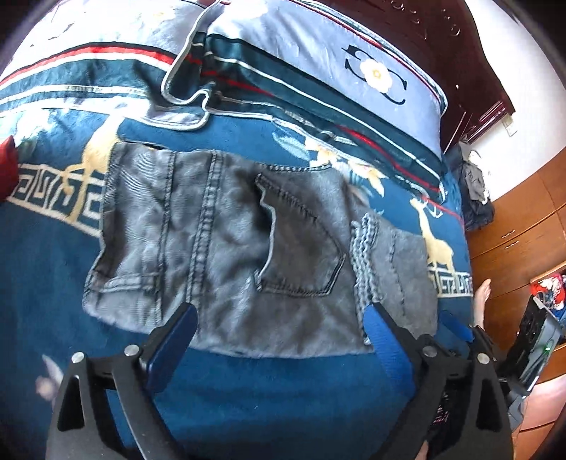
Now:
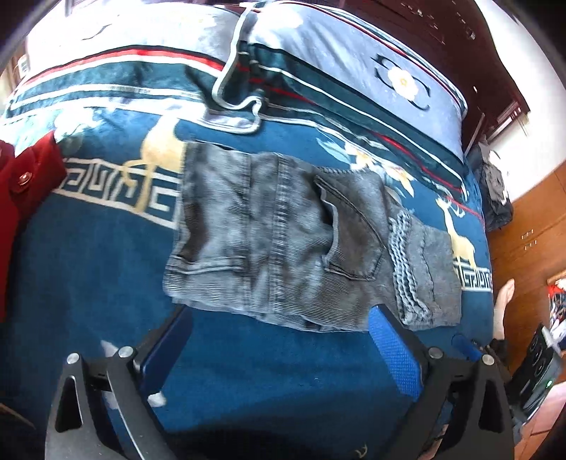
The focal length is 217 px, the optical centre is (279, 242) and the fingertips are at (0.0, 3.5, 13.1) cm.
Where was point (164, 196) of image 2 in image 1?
[97, 203]
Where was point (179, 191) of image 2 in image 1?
[102, 199]
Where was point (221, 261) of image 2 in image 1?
[134, 279]
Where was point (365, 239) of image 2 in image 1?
[319, 247]
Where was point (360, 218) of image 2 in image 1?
[314, 222]
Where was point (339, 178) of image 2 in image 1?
[292, 176]
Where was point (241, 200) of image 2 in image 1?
[161, 207]
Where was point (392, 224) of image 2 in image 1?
[356, 228]
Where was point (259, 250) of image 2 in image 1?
[175, 266]
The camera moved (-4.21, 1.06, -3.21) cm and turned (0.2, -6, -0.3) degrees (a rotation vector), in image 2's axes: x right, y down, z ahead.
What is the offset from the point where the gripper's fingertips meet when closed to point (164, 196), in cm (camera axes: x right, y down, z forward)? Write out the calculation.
In image 1: (97, 203)
Lens distortion: too large to triangulate
Depth: about 21.4 cm
Right of the camera: about -12.8 cm
Down from the camera: about -5.1 cm
From the fingertips = (right, down, depth) - fingertips = (-12.8, -5.1, 21.4) - (0.0, 3.5, 13.1) = (-12.8, -8.6, 8.3) cm
If I closed now, would that point be between the fingertips? no
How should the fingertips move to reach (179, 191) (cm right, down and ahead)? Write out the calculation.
In image 1: (102, 199)
Lens distortion: too large to triangulate
Depth: about 18.4 cm
Right of the camera: about -9.3 cm
Down from the camera: about -4.8 cm
From the fingertips = (right, down, depth) - fingertips = (-9.3, -4.8, 18.4) - (0.0, 3.5, 13.1) = (-9.3, -8.3, 5.3) cm
If I closed now, would that point be between the fingertips? no
